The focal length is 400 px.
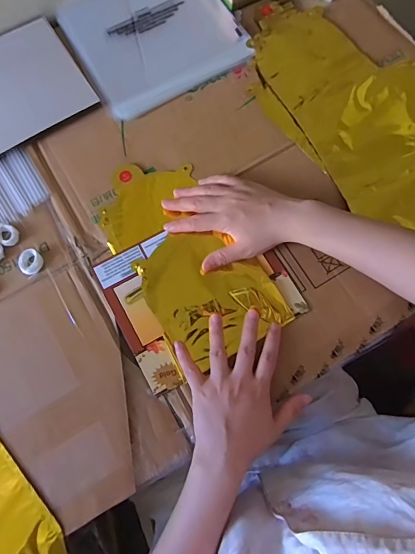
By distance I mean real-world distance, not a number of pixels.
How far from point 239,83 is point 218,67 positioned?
0.126 feet

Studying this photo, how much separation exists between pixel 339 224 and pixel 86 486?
1.224ft

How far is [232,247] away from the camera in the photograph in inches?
17.20

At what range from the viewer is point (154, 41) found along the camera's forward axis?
539 mm

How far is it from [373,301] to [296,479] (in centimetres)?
21.0

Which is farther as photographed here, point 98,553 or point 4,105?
point 98,553

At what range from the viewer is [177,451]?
413 mm

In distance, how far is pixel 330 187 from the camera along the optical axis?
1.561 ft

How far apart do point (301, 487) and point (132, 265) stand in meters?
0.293

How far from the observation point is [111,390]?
0.423 metres

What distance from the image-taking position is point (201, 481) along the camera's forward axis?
0.365 meters

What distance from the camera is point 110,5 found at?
57.2 centimetres

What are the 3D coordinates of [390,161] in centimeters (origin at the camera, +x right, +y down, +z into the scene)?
(23.1, -14.5, 49.9)

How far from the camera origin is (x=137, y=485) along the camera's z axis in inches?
15.81

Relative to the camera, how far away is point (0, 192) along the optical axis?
485 mm

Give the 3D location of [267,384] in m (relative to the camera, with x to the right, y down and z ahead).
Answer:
(0.062, 0.111, 0.409)

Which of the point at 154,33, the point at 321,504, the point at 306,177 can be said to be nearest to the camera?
the point at 321,504

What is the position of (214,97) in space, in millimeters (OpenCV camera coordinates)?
(9, -235, 519)

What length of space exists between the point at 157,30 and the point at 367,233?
1.322 ft

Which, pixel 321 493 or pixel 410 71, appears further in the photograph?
pixel 410 71

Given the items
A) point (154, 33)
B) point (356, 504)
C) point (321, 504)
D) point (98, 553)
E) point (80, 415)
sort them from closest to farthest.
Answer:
1. point (356, 504)
2. point (321, 504)
3. point (80, 415)
4. point (154, 33)
5. point (98, 553)

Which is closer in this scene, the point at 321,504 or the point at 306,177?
the point at 321,504

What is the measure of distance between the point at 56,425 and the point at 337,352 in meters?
0.310
